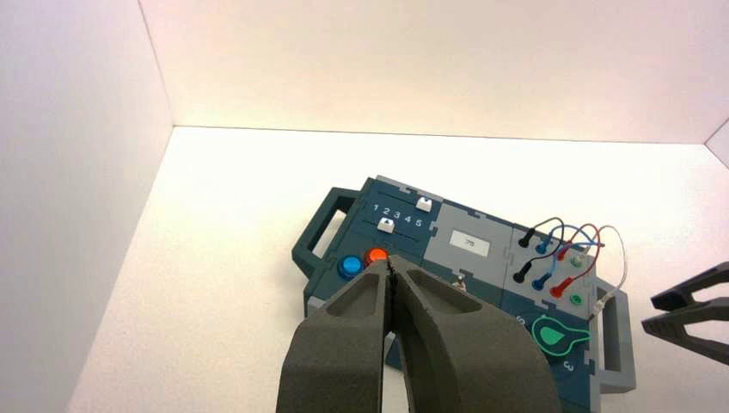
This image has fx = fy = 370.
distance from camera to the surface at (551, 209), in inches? 25.7 in
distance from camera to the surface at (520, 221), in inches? 24.7 in
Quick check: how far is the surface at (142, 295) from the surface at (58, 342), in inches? 4.2 in
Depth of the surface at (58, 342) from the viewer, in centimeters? 38.2 cm
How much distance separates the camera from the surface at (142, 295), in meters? 0.481 m
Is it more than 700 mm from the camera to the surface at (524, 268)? no
